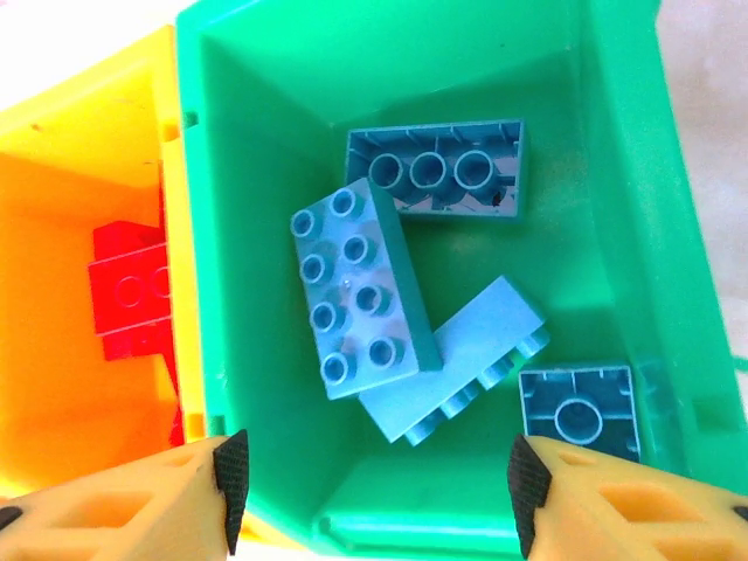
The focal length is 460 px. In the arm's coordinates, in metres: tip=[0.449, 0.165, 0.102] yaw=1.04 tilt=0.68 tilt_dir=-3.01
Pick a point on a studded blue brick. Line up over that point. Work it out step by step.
Studded blue brick: pixel (357, 292)
Going straight down, the gripper lands at: (456, 408)
Gap right in the picture ≈ -0.024 m
Gap up in the picture ≈ 0.037 m
Picture right, in the arm's axes = (cos(yaw), sin(yaw)) = (cos(1.04), sin(1.04)) = (0.506, 0.862)
Picture up, in the arm's axes = (-sin(yaw), cos(yaw)) = (-0.862, 0.506)
Move = gap right × picture right + gap up × picture up = -0.024 × (0.506, 0.862) + 0.037 × (-0.862, 0.506) = (-0.044, -0.002) m
New position = tip + move = (0.449, 0.165) + (-0.044, -0.002) = (0.405, 0.163) m
Length of the move = √((-0.044)² + (-0.002)²) = 0.044 m
Lined up to begin with (within 0.02 m)? 0.044 ≥ 0.02, so no
